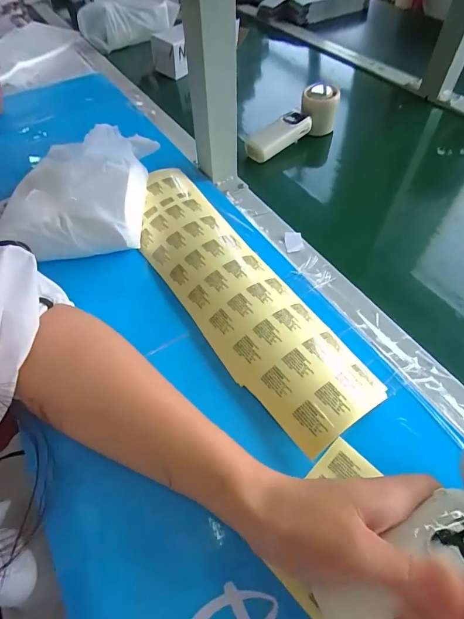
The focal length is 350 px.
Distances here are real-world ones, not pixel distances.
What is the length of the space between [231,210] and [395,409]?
0.28 metres

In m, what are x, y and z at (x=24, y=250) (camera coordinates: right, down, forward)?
(-0.147, -0.042, 0.247)

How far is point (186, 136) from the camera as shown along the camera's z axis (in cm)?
62.5

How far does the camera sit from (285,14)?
0.90 m

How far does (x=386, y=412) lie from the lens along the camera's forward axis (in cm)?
27.9

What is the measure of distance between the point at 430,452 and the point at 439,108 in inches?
25.18

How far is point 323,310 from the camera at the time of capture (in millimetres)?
338

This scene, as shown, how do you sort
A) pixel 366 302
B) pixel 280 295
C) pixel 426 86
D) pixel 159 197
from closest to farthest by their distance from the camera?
pixel 280 295 → pixel 366 302 → pixel 159 197 → pixel 426 86

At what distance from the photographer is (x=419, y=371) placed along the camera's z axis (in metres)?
0.31

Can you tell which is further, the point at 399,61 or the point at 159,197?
the point at 399,61

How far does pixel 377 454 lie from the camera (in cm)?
26.3

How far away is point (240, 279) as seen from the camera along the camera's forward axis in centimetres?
33.4

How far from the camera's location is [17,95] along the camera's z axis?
0.66m

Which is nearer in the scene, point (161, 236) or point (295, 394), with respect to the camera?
point (295, 394)

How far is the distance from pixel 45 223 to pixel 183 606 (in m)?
0.35

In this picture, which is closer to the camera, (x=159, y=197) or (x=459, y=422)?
(x=459, y=422)

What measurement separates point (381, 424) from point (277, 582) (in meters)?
0.13

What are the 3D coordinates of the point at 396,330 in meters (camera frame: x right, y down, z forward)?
(0.159, 0.020, 0.335)

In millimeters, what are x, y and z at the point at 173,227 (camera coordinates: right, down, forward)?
(-65, -91, 386)

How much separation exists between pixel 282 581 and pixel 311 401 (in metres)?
0.11

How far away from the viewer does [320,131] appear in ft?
1.80

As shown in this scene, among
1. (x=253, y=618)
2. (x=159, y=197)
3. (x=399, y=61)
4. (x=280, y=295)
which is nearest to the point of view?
(x=253, y=618)

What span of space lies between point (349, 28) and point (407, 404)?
1.13 m
